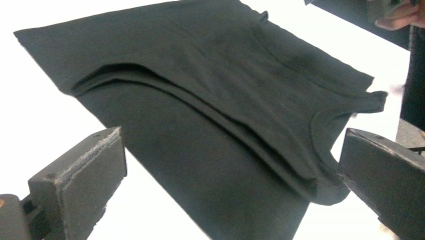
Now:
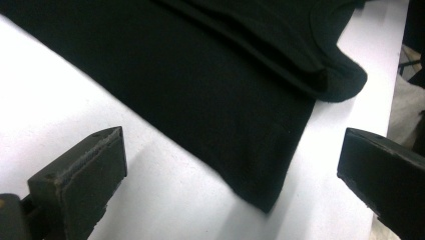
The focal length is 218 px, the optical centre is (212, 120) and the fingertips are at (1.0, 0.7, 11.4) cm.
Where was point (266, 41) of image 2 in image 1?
[272, 147]
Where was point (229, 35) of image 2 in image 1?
[244, 139]
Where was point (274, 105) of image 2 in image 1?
[276, 202]
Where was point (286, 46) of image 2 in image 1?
[288, 152]
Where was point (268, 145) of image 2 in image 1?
[268, 237]
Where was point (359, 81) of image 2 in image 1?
[345, 189]
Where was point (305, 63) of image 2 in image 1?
[302, 170]
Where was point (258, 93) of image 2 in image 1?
[263, 190]
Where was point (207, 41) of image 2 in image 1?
[228, 142]
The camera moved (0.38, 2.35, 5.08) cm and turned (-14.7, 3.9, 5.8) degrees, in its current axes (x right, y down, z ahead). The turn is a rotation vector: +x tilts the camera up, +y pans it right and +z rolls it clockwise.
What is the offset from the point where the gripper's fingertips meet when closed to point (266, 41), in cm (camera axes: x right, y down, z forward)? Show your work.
In image 1: (272, 147)
Lens distortion: small
Corrected for the turn = (272, 147) rotated by (14.7, -3.9, -5.8) degrees = (256, 85)
Shift in y = 85 - 41 = 44 px
Pixels from centre = 85 - 120 = -35 px
Depth = (focal length * move down - pixels from centre * move ahead) / shift = (218 * 2.35 - (-35) * 5.08) / 44 = (512.3 - (-177.8)) / 44 = 690.1 / 44 = 15.7 cm
Right of the camera = (x - centre x) * depth / focal length = (266 - 212) * 15.7 / 218 = 3.9 cm
Down from the camera = (y - centre y) * depth / focal length = (41 - 120) * 15.7 / 218 = -5.7 cm
From the fingertips = (right, down, depth) - fingertips = (3.9, -5.7, 15.7) - (1.0, 0.7, 11.4) = (2.9, -6.4, 4.3) cm
Is that point where the fingertips would close? no
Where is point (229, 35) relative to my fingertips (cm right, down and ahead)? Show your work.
In image 1: (244, 139)
Lens distortion: small
Corrected for the turn = (244, 139) rotated by (14.7, -3.9, -5.8) degrees = (228, 80)
Shift in y = 80 - 35 = 45 px
Pixels from centre = 80 - 120 = -40 px
Depth = (focal length * move down - pixels from centre * move ahead) / shift = (218 * 2.35 - (-40) * 5.08) / 45 = (512.3 - (-203.2)) / 45 = 715.5 / 45 = 15.9 cm
Right of the camera = (x - centre x) * depth / focal length = (229 - 212) * 15.9 / 218 = 1.2 cm
Down from the camera = (y - centre y) * depth / focal length = (35 - 120) * 15.9 / 218 = -6.2 cm
From the fingertips = (right, down, depth) - fingertips = (1.2, -6.2, 15.9) - (1.0, 0.7, 11.4) = (0.2, -6.9, 4.5) cm
Is that point where the fingertips would close? no
